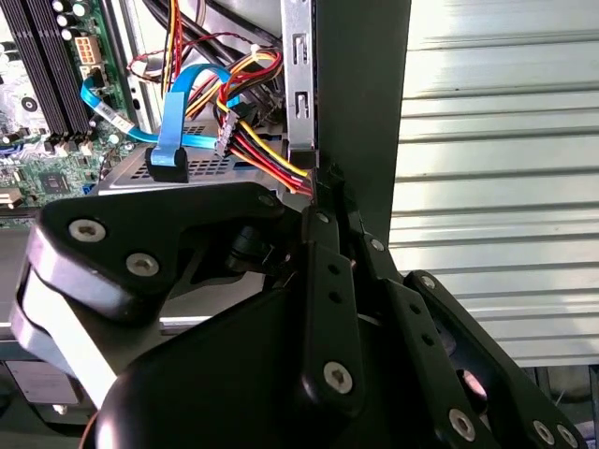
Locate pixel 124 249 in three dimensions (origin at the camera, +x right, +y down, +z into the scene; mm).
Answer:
(-35, 5, 73)

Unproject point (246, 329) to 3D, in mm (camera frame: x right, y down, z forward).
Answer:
(-10, 22, 74)

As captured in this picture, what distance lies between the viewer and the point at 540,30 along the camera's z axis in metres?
0.295

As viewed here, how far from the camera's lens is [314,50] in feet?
0.480

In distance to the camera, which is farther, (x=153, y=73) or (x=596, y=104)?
(x=596, y=104)

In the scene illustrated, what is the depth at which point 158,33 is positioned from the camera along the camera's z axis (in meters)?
0.287

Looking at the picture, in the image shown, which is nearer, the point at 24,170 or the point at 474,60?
the point at 474,60

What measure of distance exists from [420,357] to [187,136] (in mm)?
230

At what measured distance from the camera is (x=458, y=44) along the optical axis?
0.300 metres

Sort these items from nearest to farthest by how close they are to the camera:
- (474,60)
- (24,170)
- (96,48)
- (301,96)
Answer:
1. (301,96)
2. (96,48)
3. (474,60)
4. (24,170)

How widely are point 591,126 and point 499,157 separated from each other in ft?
0.269

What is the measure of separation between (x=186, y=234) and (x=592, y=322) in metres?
0.566

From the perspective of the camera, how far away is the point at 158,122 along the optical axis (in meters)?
0.325

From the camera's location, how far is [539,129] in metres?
0.338

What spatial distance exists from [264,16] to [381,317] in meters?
0.270

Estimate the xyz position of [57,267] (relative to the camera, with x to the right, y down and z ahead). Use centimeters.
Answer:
(-4.4, 0.8, 6.7)

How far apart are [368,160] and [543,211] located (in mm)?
313

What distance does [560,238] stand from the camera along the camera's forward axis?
40.2 cm

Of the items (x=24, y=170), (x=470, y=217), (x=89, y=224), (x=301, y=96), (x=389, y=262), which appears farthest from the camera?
(x=470, y=217)

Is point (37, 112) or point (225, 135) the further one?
point (37, 112)

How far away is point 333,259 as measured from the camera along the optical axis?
9.7cm

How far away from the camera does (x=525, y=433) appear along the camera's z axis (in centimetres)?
7.7
